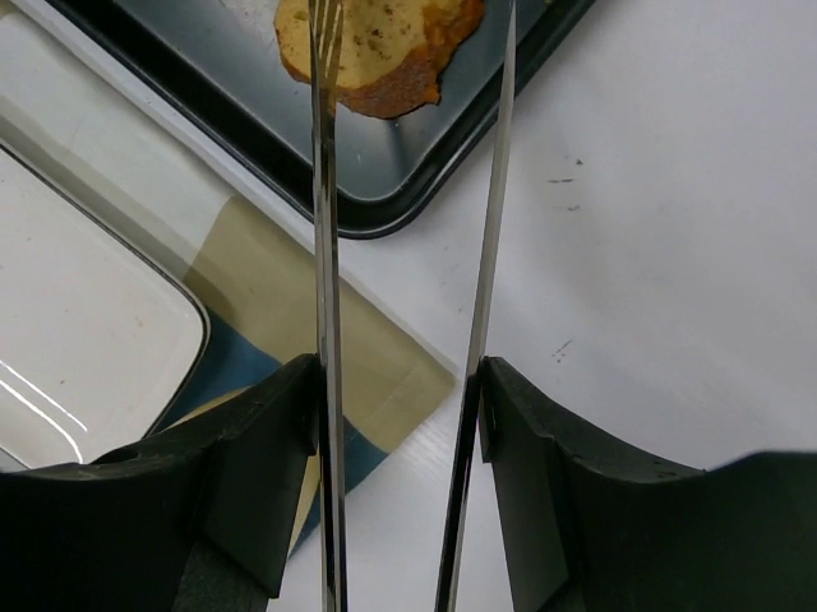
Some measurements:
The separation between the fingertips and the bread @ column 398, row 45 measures 14.3cm.
